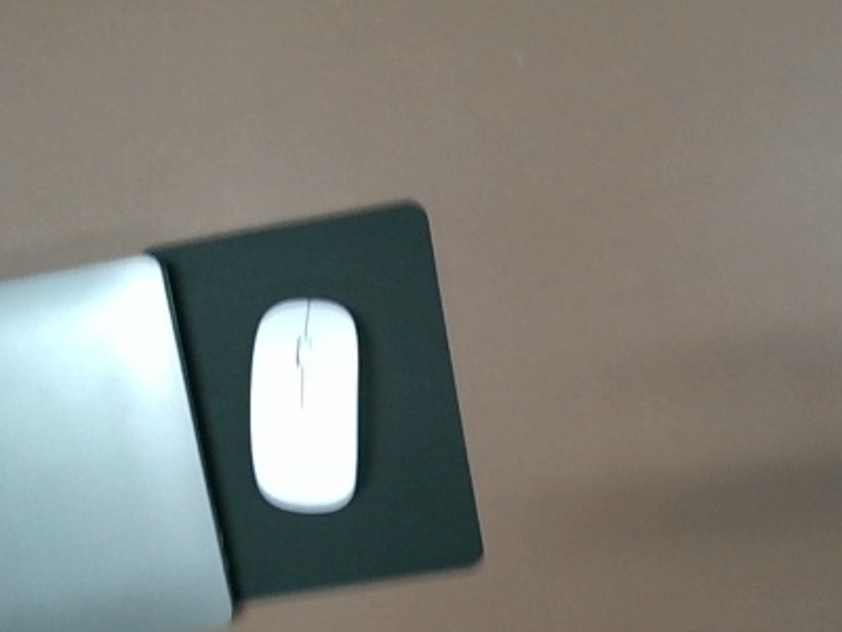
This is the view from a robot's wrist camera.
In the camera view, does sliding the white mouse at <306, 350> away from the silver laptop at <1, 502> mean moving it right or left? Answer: Right.
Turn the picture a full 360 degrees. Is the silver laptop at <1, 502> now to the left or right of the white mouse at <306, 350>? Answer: Left.
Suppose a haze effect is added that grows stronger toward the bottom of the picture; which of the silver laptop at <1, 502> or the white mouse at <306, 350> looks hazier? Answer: The silver laptop.
